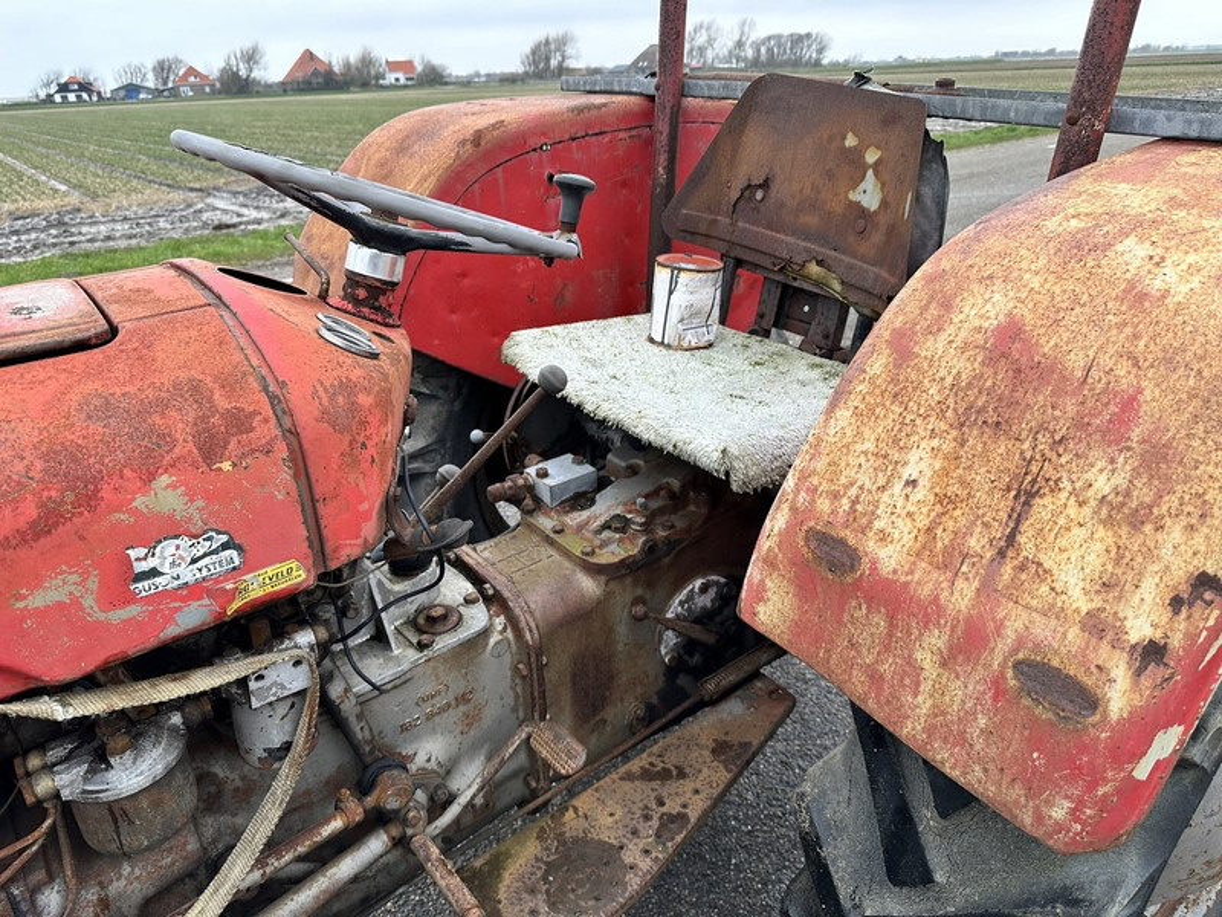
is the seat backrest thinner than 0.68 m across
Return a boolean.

True

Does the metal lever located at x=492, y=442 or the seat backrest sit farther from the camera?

The seat backrest

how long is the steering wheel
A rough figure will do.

0.4 m

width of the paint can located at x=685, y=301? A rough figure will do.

0.1 m

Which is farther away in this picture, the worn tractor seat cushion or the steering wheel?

The worn tractor seat cushion

